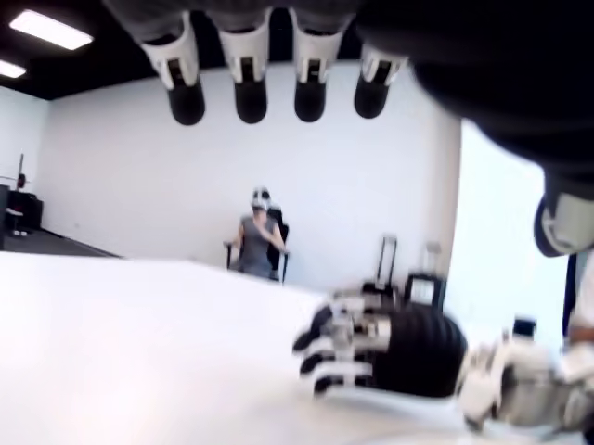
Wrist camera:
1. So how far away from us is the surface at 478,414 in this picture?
16.8cm.
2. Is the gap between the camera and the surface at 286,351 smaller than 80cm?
Yes.
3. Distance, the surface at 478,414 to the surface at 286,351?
20.6cm.
